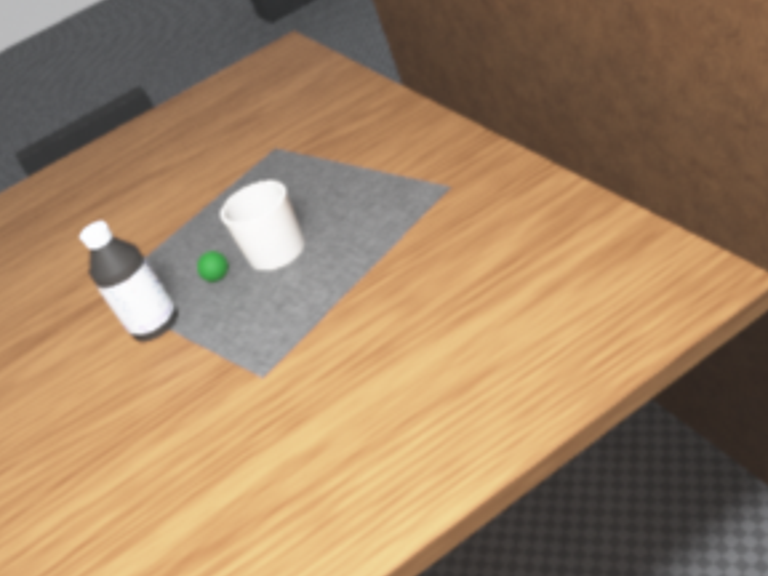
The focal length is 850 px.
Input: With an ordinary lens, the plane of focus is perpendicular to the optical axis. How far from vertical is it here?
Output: 38 deg.
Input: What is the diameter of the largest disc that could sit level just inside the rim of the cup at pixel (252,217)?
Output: 8 centimetres.
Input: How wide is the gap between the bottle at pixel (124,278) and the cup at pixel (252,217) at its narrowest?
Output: 10 centimetres.
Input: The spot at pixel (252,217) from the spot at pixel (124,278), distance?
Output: 19 centimetres.
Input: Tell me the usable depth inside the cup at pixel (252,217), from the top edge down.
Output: 7 centimetres.
